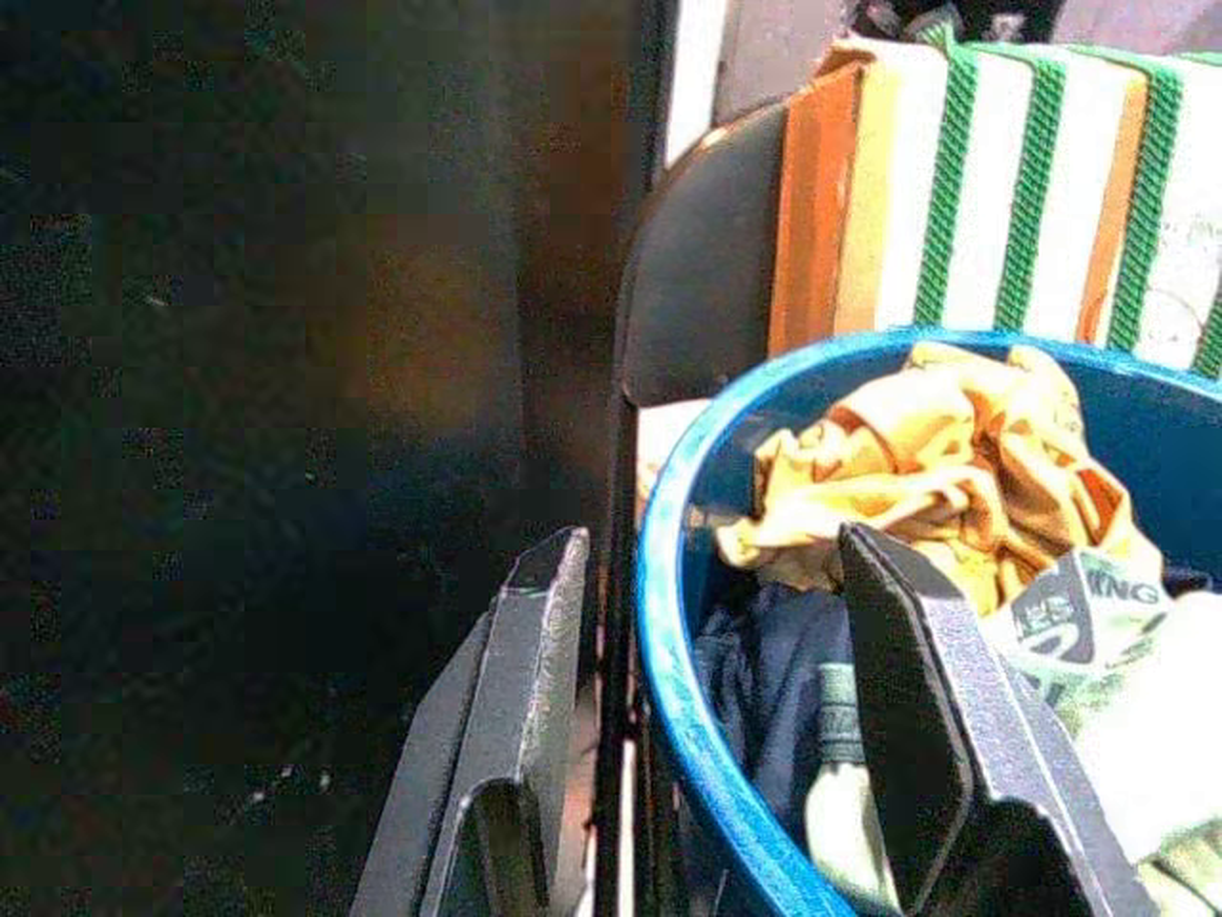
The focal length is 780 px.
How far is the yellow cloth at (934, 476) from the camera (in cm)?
28.7
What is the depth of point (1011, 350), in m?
0.351
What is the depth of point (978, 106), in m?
0.345
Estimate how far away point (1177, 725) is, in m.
0.194
